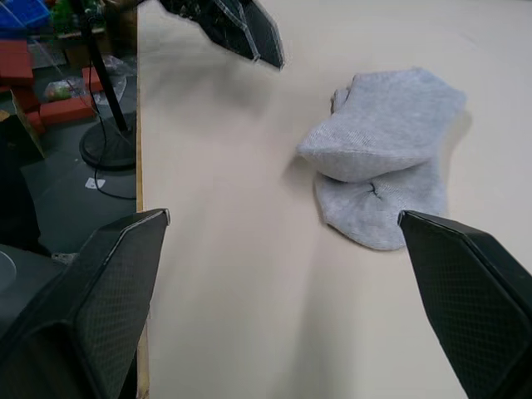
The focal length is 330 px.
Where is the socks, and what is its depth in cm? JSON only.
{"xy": [391, 158], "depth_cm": 18.7}
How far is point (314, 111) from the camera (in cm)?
26.8
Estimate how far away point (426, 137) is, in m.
0.210
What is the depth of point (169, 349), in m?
0.142
